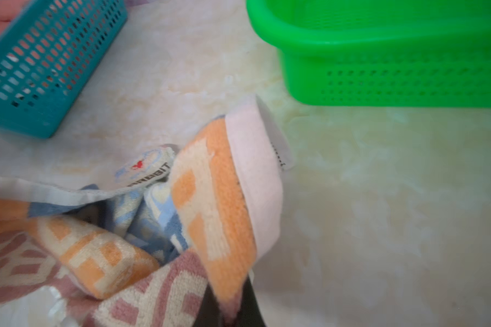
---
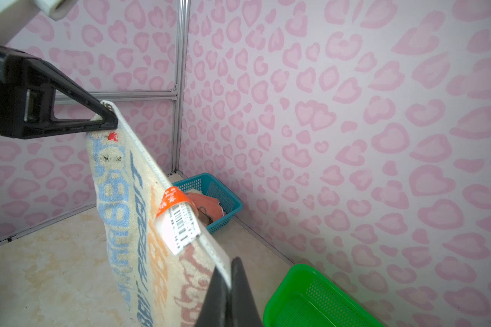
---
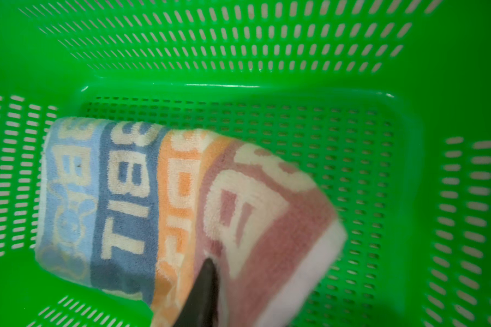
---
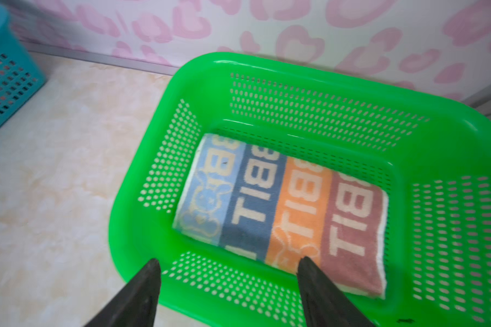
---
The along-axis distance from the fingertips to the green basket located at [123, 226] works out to 72 mm.
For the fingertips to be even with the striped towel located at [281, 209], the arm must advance 131 mm.
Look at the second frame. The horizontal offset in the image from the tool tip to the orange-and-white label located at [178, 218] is 27 mm left.
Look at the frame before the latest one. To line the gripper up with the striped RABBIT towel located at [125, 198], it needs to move 84 mm left.
